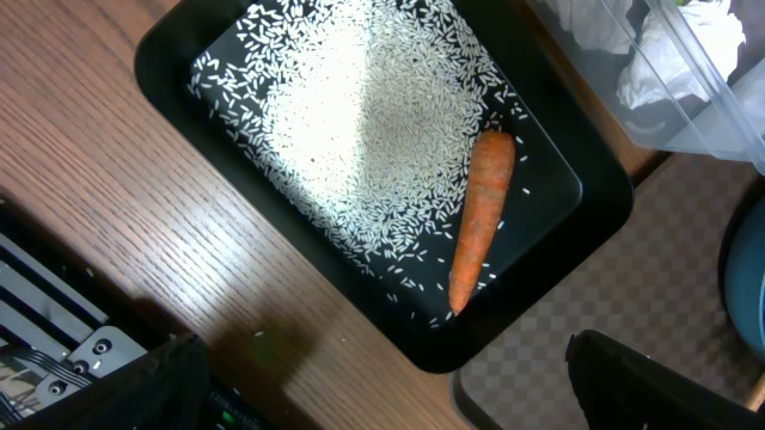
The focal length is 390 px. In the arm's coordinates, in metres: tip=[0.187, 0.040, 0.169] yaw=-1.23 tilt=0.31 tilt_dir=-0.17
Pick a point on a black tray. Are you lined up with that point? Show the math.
Black tray: at (564, 219)
Where the gripper would land: (343, 217)
Offset right in the image ≈ 0.165 m
Offset up in the image ≈ -0.003 m
Image right, in the arm's axes = (cos(yaw), sin(yaw)) = (cos(-1.23), sin(-1.23)) = (0.334, -0.942)
Image up, in the arm's axes = (-sin(yaw), cos(yaw)) = (0.942, 0.334)
Move = offset right * image right + offset up * image up = 0.165 * (0.334, -0.942) + (-0.003) * (0.942, 0.334) = (0.052, -0.156) m
Target = tip + move = (0.187, 0.040) + (0.052, -0.156) = (0.239, -0.116) m
Length of the move = sqrt(0.052^2 + (-0.156)^2) = 0.164 m
Lined up (within 0.02 m)? 0.164 >= 0.02, so no
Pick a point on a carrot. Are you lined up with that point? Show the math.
Carrot: at (493, 161)
Where the gripper would land: (343, 217)
Offset right in the image ≈ 0.094 m
Offset up in the image ≈ 0.040 m
Image right, in the arm's axes = (cos(yaw), sin(yaw)) = (cos(-1.23), sin(-1.23)) = (0.334, -0.942)
Image up, in the arm's axes = (-sin(yaw), cos(yaw)) = (0.942, 0.334)
Move = offset right * image right + offset up * image up = 0.094 * (0.334, -0.942) + 0.040 * (0.942, 0.334) = (0.069, -0.075) m
Target = tip + move = (0.187, 0.040) + (0.069, -0.075) = (0.256, -0.035) m
Length of the move = sqrt(0.069^2 + (-0.075)^2) = 0.102 m
Lined up (within 0.02 m)? 0.102 >= 0.02, so no
